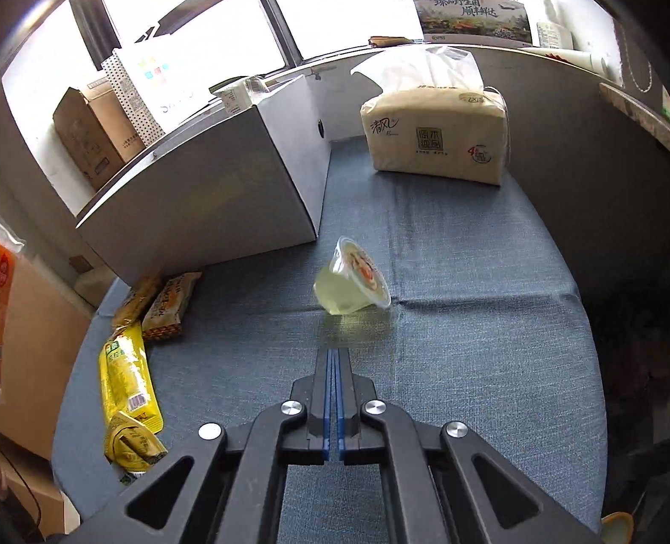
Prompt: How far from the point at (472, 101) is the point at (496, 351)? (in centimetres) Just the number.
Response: 19.3

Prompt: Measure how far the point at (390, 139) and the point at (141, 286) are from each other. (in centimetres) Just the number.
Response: 29.4

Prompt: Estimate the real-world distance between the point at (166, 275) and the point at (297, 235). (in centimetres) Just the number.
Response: 17.5

